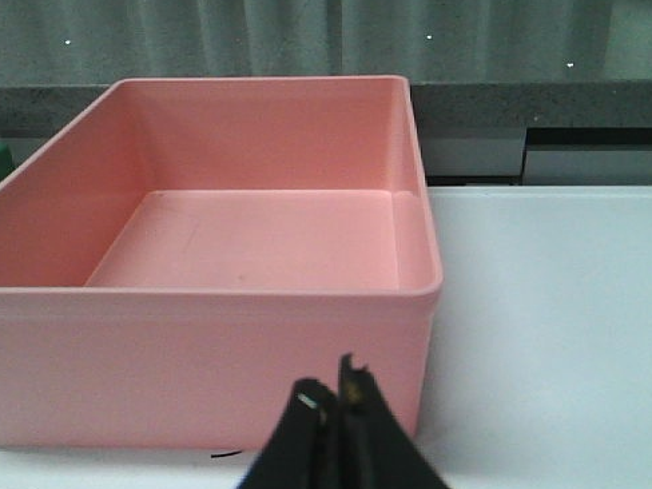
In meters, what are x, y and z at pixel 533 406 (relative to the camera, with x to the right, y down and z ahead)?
(0.112, 0.088, 0.357)

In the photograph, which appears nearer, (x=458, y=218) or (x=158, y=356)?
(x=158, y=356)

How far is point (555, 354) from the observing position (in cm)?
39.3

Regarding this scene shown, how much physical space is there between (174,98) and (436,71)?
0.230 meters

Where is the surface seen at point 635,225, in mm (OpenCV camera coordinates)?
(242, -15, 520)

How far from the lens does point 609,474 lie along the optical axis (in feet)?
1.040

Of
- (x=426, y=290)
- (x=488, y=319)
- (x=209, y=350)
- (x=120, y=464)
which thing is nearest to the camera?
(x=426, y=290)

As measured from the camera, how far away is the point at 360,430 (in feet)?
0.301

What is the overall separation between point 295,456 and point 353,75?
531 mm

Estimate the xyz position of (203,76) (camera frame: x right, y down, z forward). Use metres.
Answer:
(-0.109, -0.149, 0.585)

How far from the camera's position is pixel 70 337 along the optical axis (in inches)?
11.56

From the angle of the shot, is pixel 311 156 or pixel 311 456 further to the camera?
pixel 311 156

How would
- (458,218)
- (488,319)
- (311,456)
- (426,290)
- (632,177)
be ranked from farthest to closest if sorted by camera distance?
(632,177) → (458,218) → (488,319) → (426,290) → (311,456)

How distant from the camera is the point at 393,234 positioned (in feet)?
1.677

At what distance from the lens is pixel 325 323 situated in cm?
28.2

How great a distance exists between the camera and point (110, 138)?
1.688 ft

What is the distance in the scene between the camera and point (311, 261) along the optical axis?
482mm

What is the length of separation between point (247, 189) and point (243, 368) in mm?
306

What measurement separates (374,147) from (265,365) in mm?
303

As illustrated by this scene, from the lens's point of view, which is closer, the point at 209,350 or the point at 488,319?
the point at 209,350

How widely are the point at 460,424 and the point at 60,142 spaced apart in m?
0.309

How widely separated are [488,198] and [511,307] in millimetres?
157

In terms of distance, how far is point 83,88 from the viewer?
567 mm
